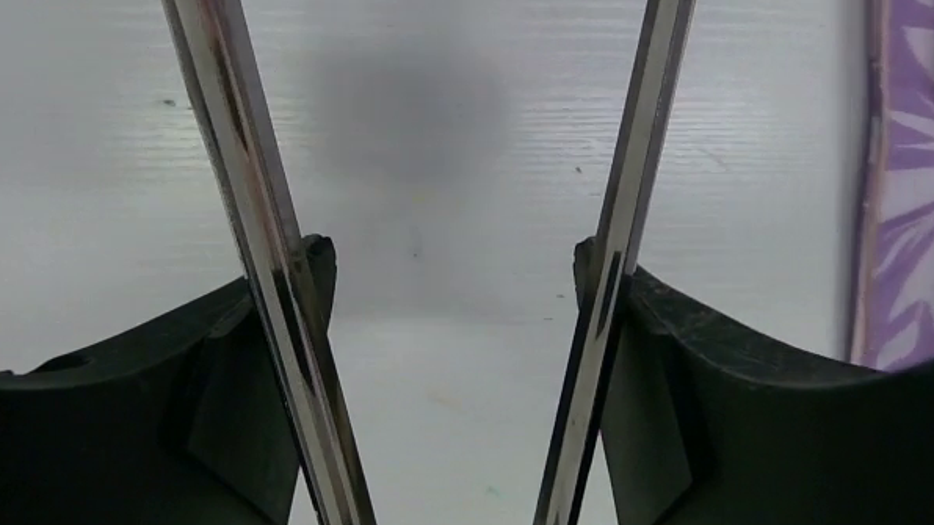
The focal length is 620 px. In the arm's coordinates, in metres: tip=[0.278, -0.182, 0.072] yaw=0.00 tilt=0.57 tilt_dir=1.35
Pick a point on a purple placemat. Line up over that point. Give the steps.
Purple placemat: pixel (919, 223)
Going straight down, the gripper lands at: (436, 172)
Error right in the image ≈ 0.184 m
Error up in the image ≈ -0.030 m
Image right, in the arm's axes = (cos(yaw), sin(yaw)) = (cos(0.00), sin(0.00)) = (1.000, 0.000)
Image up, in the arm's axes = (-sin(yaw), cos(yaw)) = (0.000, 1.000)
Move = error right * image right + error up * image up = 0.184 * (1.000, 0.000) + (-0.030) * (0.000, 1.000) = (0.184, -0.030) m
New position = tip + move = (0.278, -0.182) + (0.184, -0.030) = (0.462, -0.212) m
Distance to move = sqrt(0.184^2 + (-0.030)^2) = 0.186 m
Lined up to begin with (within 0.02 m)? 0.186 >= 0.02, so no
